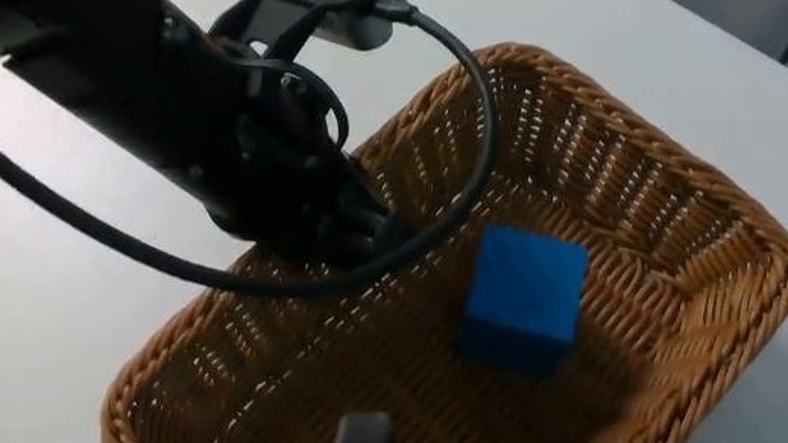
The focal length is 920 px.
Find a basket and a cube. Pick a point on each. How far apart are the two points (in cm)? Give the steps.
Basket: pixel (717, 281), depth ≈ 46.4 cm
Cube: pixel (523, 296), depth ≈ 42.6 cm
Gap across the image ≈ 10.4 cm
Depth gap = 46.4 - 42.6 = 3.8 cm
Straight-line distance = √(gap across the image² + depth gap²) = √(10.4² + 3.8²) = 11.1 cm
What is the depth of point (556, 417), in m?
0.453
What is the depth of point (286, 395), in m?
0.459
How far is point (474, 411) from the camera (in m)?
0.455
